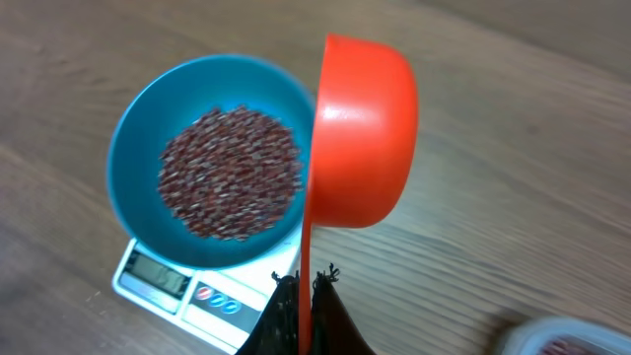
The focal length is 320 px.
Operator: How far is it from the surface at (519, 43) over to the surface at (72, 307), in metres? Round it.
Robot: ~0.55 metres
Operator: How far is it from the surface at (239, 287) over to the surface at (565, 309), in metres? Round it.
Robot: ~0.30 metres
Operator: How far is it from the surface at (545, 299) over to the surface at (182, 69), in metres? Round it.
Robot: ~0.38 metres
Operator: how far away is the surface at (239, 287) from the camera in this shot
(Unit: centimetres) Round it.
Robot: ~29 centimetres
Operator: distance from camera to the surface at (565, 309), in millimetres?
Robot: ~295 millimetres
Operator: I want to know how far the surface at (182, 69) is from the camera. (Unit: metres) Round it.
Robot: ~0.26 metres
